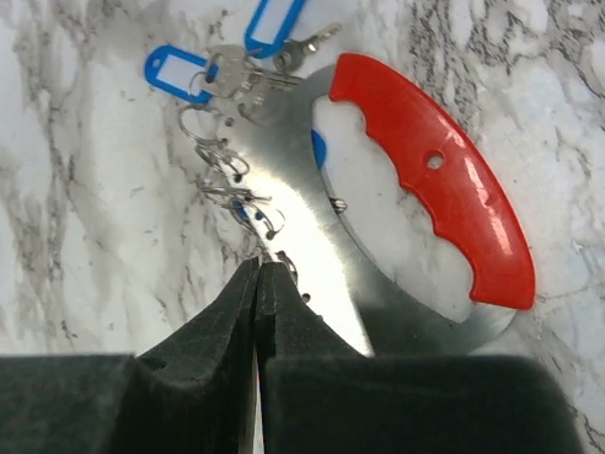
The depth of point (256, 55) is 217 millimetres.
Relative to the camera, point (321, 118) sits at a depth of 203 millimetres.
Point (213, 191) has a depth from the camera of 224 millimetres.
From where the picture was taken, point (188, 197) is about 230 millimetres away.
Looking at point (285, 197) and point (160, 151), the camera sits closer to point (285, 197).
